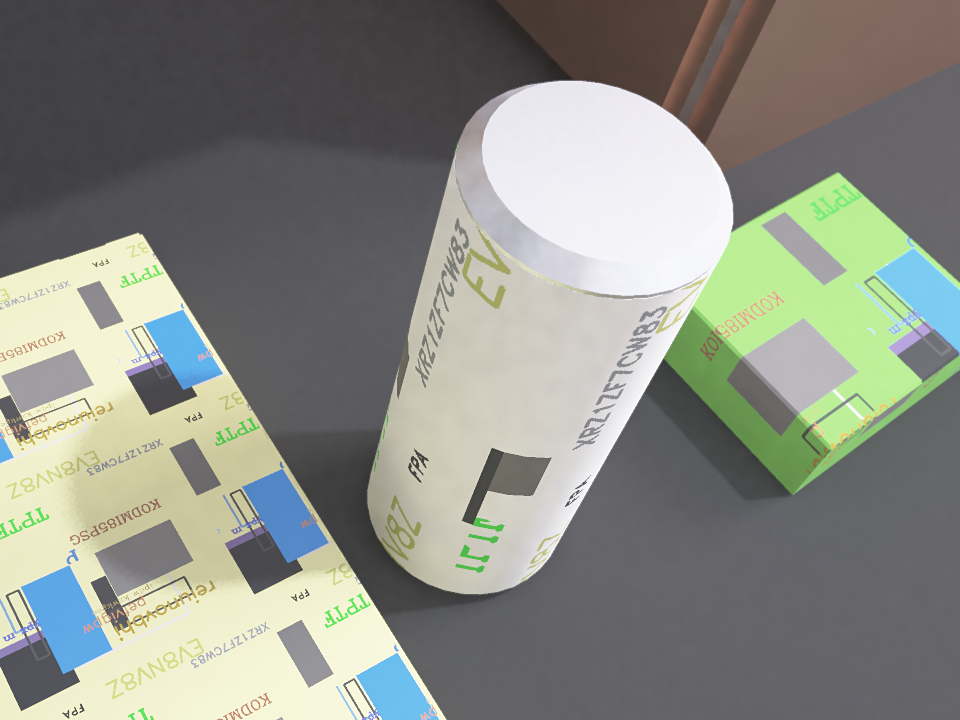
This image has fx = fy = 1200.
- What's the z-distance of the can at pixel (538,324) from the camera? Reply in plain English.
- Roughly 21.5cm from the viewpoint.
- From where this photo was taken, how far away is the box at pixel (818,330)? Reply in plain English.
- Looks like 35.3cm.
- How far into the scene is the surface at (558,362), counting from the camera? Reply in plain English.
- I'd estimate 22.3cm.
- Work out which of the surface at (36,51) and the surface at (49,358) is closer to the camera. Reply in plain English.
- The surface at (49,358), it seems.
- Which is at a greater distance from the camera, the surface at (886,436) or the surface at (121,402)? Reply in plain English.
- I'd go with the surface at (886,436).
